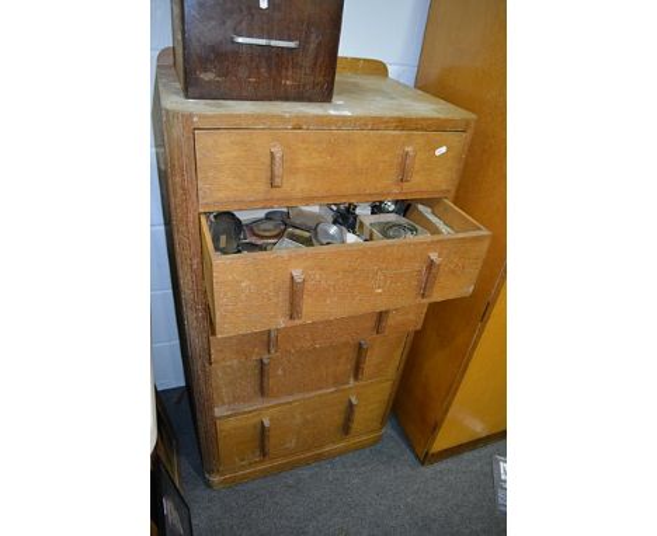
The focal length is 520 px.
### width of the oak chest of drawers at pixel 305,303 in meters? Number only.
0.81

